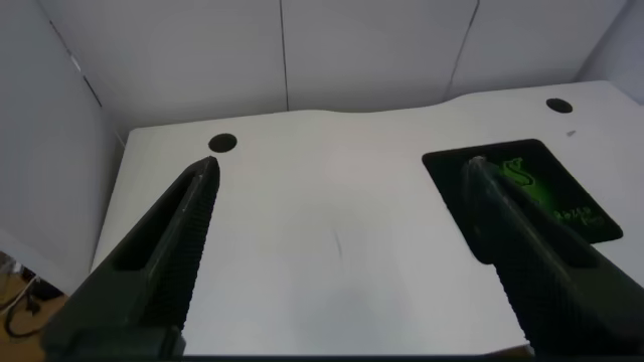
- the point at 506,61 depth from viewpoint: 0.799 m.
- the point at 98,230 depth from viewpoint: 0.546 m.
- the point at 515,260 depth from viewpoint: 0.090 m.
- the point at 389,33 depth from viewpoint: 0.685 m.
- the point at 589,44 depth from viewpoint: 0.824 m.
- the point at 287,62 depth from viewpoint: 0.699 m.
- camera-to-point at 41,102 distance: 0.472 m.
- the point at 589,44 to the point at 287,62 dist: 0.777 m.
